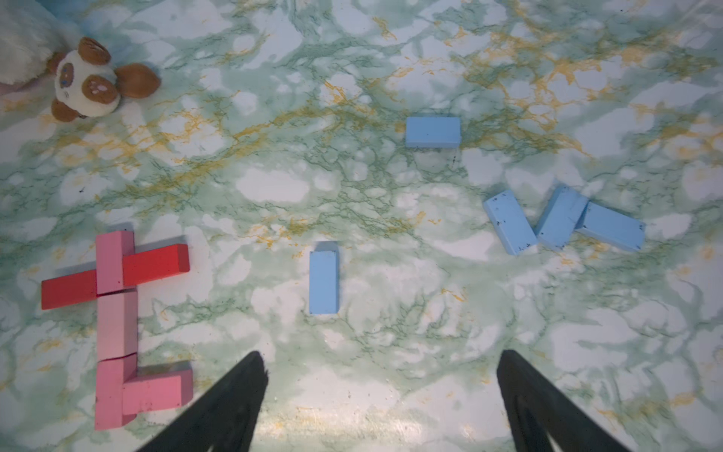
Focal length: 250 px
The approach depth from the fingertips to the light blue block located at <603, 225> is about 7.0 inches.
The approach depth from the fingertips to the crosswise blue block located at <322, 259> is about 6.2 inches.
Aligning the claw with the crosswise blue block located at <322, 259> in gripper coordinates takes 2.3 inches left and 2.6 inches down.
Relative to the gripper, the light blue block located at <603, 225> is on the right.
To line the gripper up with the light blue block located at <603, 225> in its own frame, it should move 9.4 inches right and 1.4 inches down.
